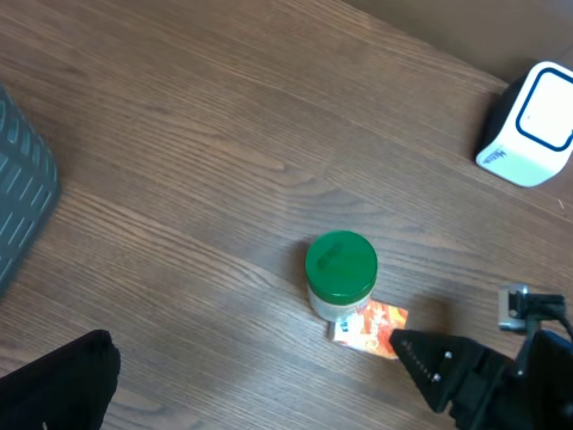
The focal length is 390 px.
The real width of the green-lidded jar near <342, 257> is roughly 6.1 centimetres.
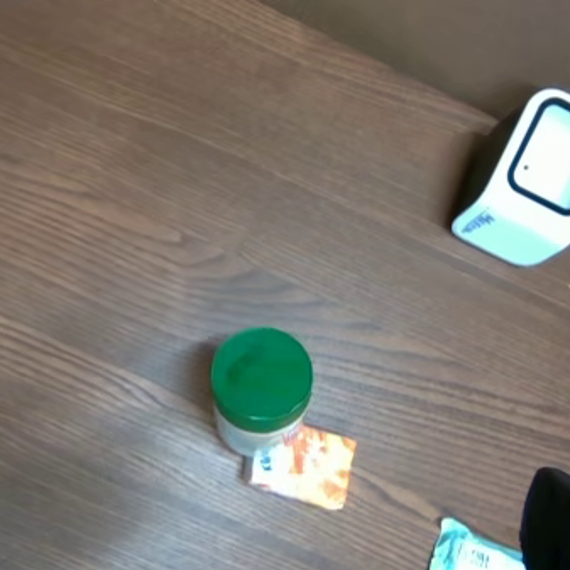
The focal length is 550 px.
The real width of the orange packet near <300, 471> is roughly 7.0 centimetres.
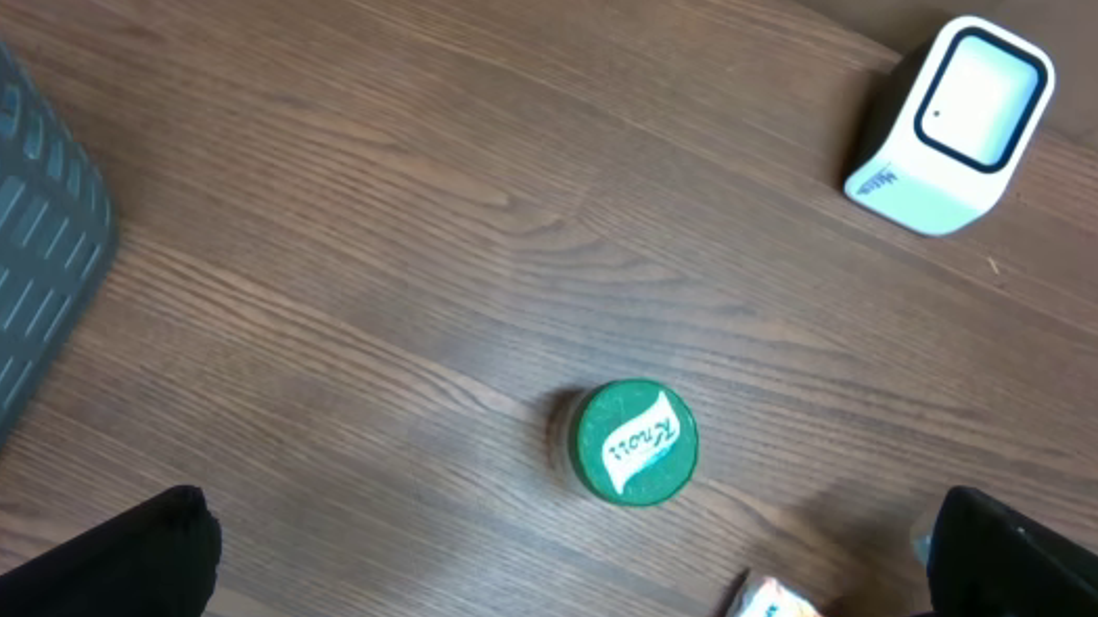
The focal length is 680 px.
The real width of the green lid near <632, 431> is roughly 6.7 centimetres.
